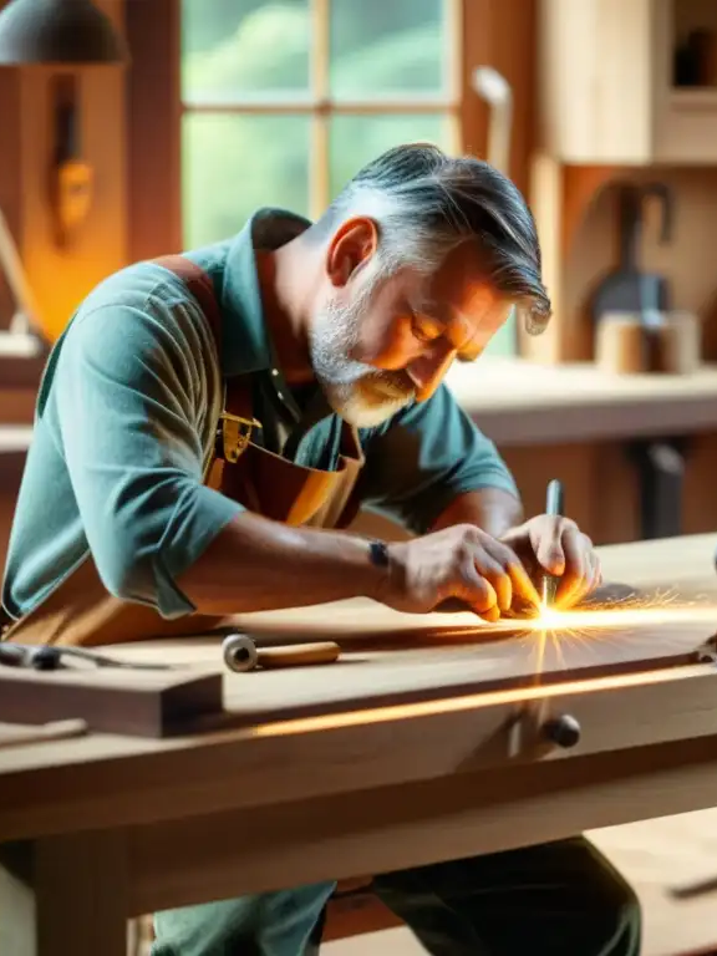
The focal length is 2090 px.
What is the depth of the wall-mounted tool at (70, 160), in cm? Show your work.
Edges: (70, 73), (70, 244)
Real span across the line of sight ≈ 35.7 cm
Apparent span = 244 − 73 = 171 px
Distance = focal length × real span / apparent span = 2090 × 35.7 / 171 = 436.3 cm
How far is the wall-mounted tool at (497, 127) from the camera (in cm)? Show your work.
Edges: (486, 65), (508, 174)
Real span across the line of sight ≈ 25.6 cm
Apparent span = √((508 − 486)² + (174 − 65)²) = 111 px
Distance = focal length × real span / apparent span = 2090 × 25.6 / 111 = 482.0 cm
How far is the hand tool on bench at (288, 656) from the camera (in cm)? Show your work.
Edges: (222, 653), (340, 653)
Real span across the line of sight ≈ 13.2 cm
Apparent span = 340 − 222 = 118 px
Distance = focal length × real span / apparent span = 2090 × 13.2 / 118 = 233.8 cm
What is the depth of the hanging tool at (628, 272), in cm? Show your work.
Edges: (636, 184), (629, 313)
Real span across the line of sight ≈ 30.7 cm
Apparent span = √((636 − 629)² + (313 − 184)²) = 129 px
Distance = focal length × real span / apparent span = 2090 × 30.7 / 129 = 497.4 cm
